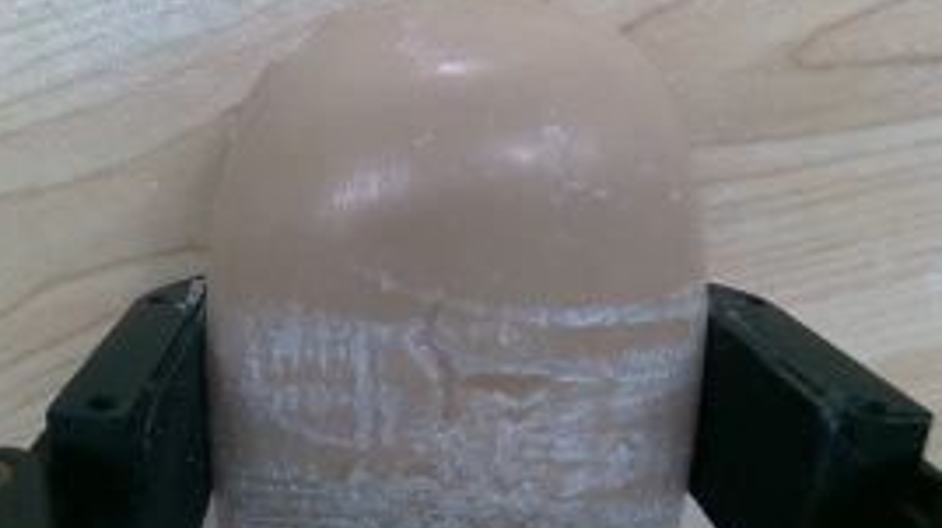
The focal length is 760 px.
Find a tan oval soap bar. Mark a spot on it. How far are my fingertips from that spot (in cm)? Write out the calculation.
Where the fingertips would meet: at (432, 372), depth ≈ 11.4 cm
Tan oval soap bar: at (456, 253), depth ≈ 6.6 cm
Forward = object depth − fingertip depth = 6.6 − 11.4 = -4.8 cm
Right of the fingertips ≈ -0.2 cm
Down from the fingertips ≈ -1.3 cm
Total distance = √(forward² + right² + down²) = √((-4.8)² + (-0.2)² + (-1.3)²) = 5.0 cm
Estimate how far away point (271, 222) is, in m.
0.07
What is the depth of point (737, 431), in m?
0.08
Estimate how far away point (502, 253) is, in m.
0.07
